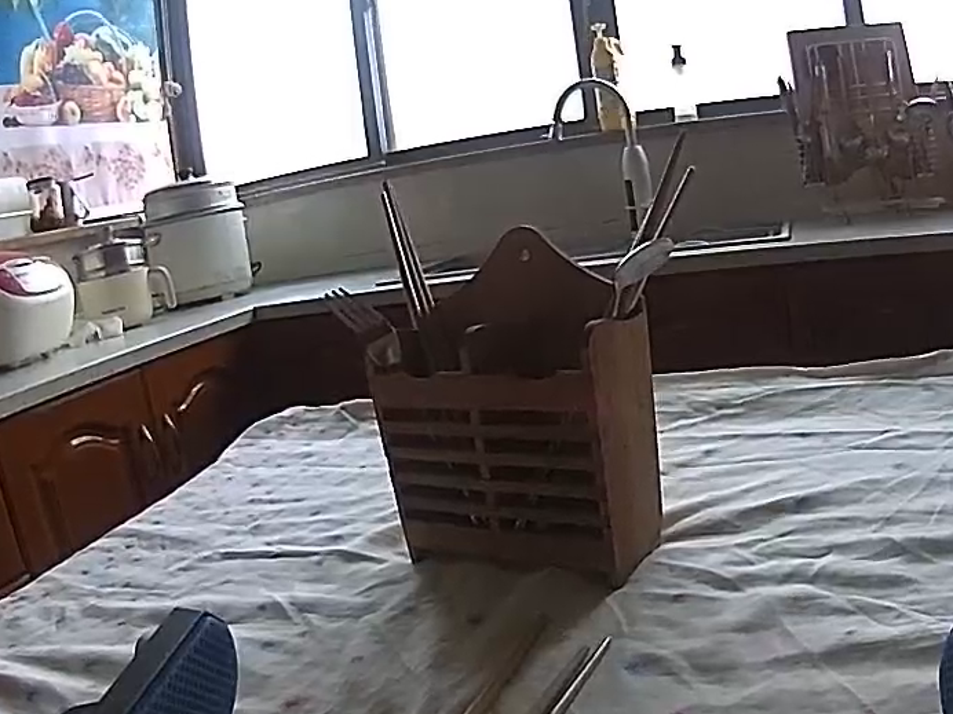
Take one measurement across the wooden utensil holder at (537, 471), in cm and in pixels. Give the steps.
Real size ≈ 15.7 cm
Opposite edges: (396, 499), (656, 441)
Apparent size = √((656 - 396)² + (499 - 441)²) = 266 px
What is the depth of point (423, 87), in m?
2.278
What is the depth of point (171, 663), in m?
0.092
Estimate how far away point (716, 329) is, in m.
1.463
